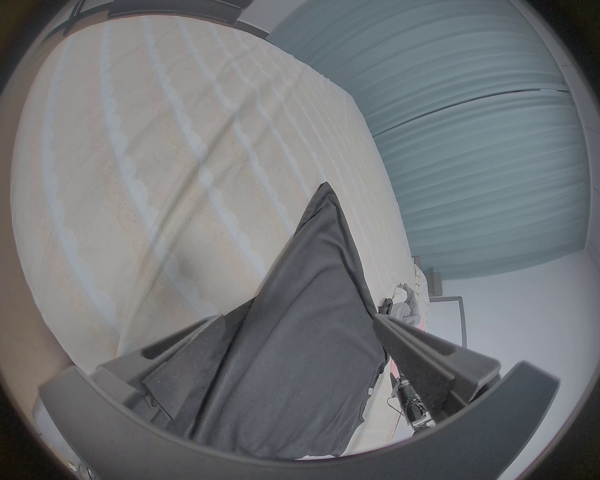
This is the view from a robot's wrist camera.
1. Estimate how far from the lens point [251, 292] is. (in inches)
6.8 inches
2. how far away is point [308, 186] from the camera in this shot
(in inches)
11.1 inches
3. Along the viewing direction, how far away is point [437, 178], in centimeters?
107.5 centimeters
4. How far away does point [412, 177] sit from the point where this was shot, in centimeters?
119.3 centimeters
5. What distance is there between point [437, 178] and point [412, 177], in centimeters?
22.1 centimeters
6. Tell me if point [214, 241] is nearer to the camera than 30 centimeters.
yes
